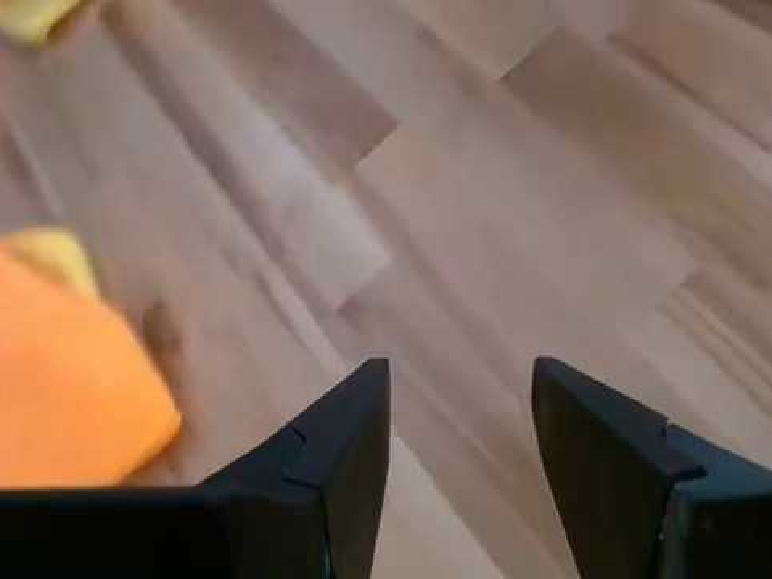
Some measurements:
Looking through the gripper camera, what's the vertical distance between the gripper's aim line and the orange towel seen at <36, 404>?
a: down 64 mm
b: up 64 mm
a
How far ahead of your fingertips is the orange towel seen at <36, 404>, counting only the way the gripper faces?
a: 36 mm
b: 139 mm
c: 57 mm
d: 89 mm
d
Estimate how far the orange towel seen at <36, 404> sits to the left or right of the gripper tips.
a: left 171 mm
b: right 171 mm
a
